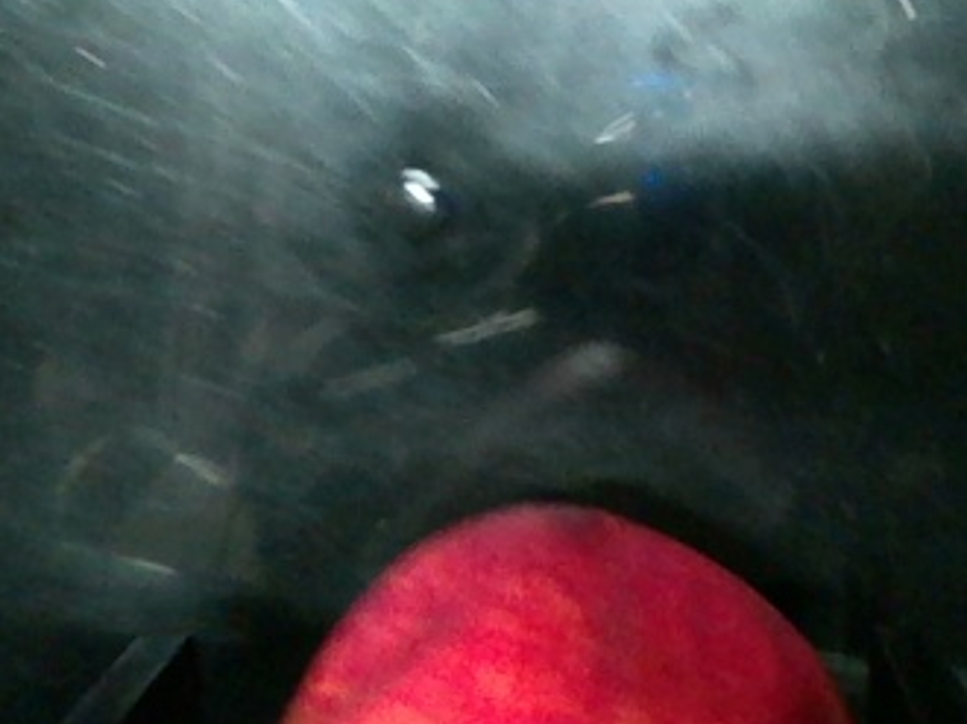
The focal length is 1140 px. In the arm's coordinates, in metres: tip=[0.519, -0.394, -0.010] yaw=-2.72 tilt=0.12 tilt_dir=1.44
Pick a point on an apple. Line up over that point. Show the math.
Apple: pixel (561, 719)
Spot straight below the gripper: (541, 656)
Gap right in the picture ≈ 0.010 m
Gap up in the picture ≈ 0.026 m, after correcting for the viewing angle (in raw pixels, the point is below the landing spot)
Picture right, in the arm's axes = (cos(yaw), sin(yaw)) = (cos(-2.72), sin(-2.72)) = (-0.912, -0.409)
Picture up, in the arm's axes = (-sin(yaw), cos(yaw)) = (0.409, -0.912)
Move = gap right × picture right + gap up × picture up = 0.010 × (-0.912, -0.409) + 0.026 × (0.409, -0.912) = (0.002, -0.028) m
Goal = tip + move = (0.519, -0.394) + (0.002, -0.028) = (0.521, -0.422) m
Length of the move = √(0.002² + (-0.028)²) = 0.028 m
Lined up already (within 0.02 m)? 0.028 ≥ 0.02, so no
